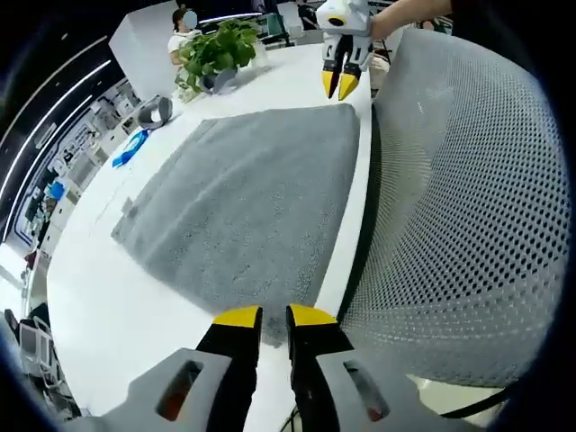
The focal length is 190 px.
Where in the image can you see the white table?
(117, 297)

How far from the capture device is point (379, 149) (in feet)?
0.75

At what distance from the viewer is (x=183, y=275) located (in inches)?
7.29

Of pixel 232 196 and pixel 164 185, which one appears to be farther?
pixel 164 185

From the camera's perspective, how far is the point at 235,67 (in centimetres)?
52.7

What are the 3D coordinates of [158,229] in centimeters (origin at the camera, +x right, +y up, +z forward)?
(-17.9, -1.4, 23.6)

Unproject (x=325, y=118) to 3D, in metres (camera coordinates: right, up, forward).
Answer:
(0.076, 0.175, 0.292)

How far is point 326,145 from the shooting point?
249 millimetres

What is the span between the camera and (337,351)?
61 mm

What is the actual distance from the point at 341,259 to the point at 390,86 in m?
0.32

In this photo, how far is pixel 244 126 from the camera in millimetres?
337

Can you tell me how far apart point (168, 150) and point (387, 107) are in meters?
0.48

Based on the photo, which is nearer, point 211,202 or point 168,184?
point 211,202

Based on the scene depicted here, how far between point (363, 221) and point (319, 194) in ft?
0.18

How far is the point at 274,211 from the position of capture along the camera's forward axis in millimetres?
206

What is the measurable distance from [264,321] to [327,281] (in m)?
0.06

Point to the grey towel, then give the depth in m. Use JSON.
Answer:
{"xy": [252, 198], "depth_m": 0.222}

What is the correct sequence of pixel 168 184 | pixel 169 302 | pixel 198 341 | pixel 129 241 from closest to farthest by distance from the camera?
pixel 198 341
pixel 169 302
pixel 129 241
pixel 168 184

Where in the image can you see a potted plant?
(216, 54)

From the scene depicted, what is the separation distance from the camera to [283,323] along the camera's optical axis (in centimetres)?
14.0
